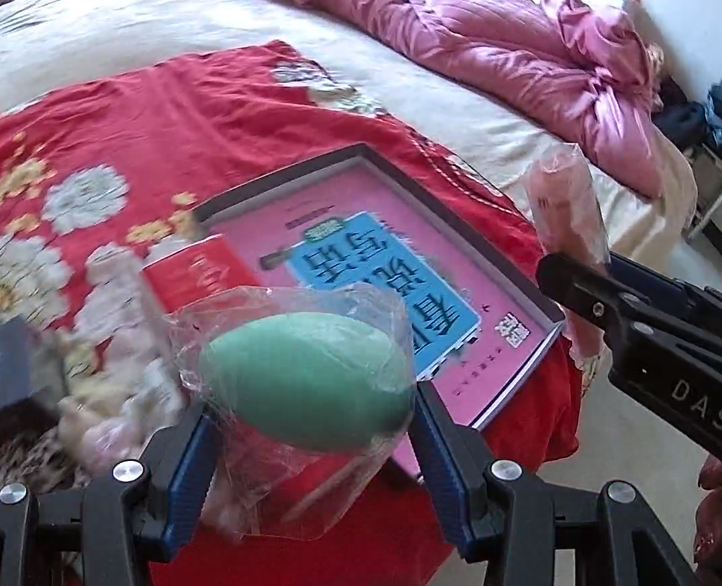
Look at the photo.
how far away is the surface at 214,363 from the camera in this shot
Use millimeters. 101 millimetres
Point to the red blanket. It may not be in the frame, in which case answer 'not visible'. 56,138
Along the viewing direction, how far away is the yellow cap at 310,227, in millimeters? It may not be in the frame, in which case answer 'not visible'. not visible
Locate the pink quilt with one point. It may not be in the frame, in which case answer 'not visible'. 491,18
